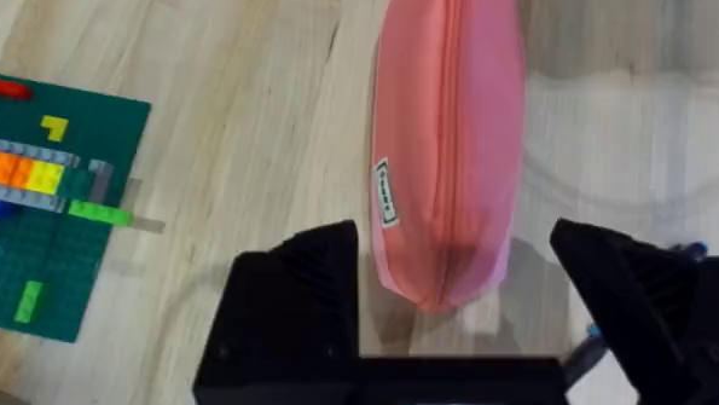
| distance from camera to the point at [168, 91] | 30.5 cm |
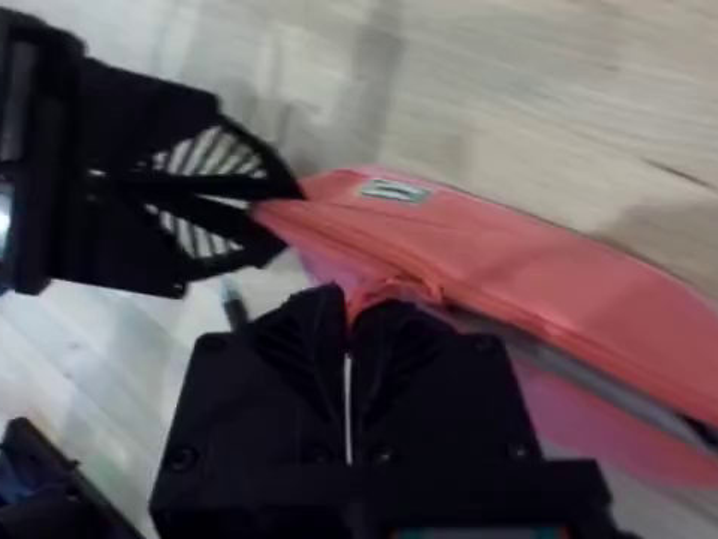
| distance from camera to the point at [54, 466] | 43.7 cm |
